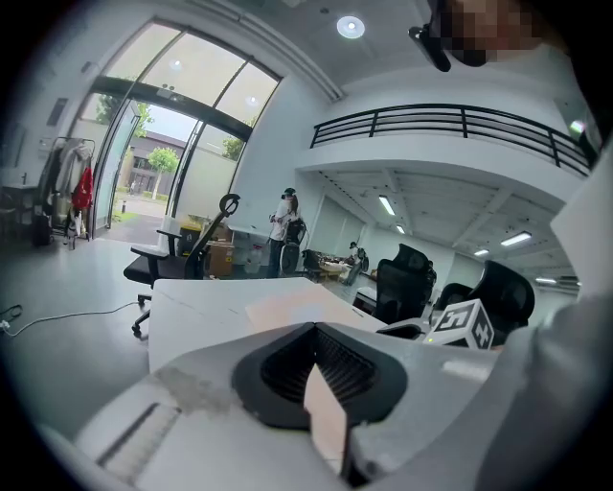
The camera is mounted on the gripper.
Between the spot at pixel (219, 248) and the spot at pixel (264, 134), the greater distance from the camera belongs to the spot at pixel (264, 134).
The range from the camera to the spot at pixel (358, 235) is 5.3 m.
The range from the camera to the spot at pixel (197, 193) is 2.1 m.
The estimated depth of the spot at pixel (413, 329) from the camera is 0.2 m.
The spot at pixel (252, 146) lies at roughly 2.3 m from the camera.
